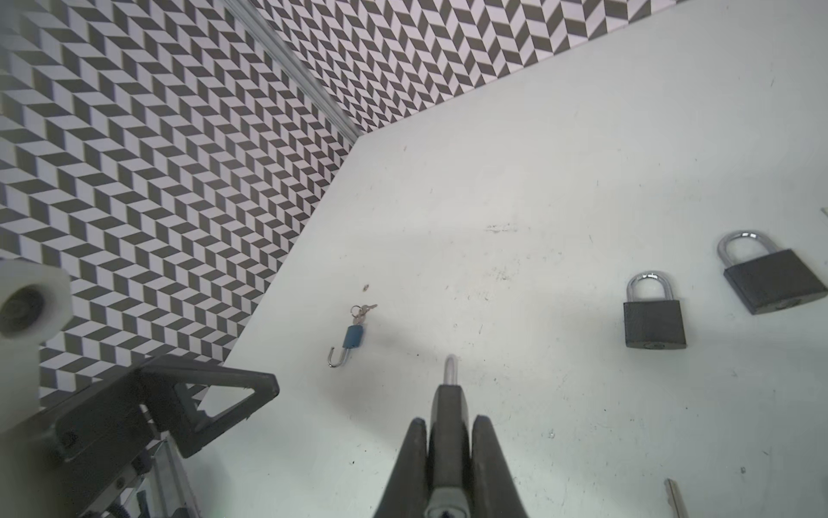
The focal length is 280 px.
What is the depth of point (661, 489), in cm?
15.6
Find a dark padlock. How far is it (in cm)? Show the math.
Location: (653, 324)
Edges: (651, 271), (656, 349)
Size in pixels = sqrt((656 - 651)^2 + (349 - 271)^2) = 78 px
Actual size: about 5.6 cm
Depth = focal length * actual size / size in pixels = 280 * 5.6 / 78 = 20.1 cm
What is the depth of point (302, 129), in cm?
71.4
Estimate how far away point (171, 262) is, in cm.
54.0
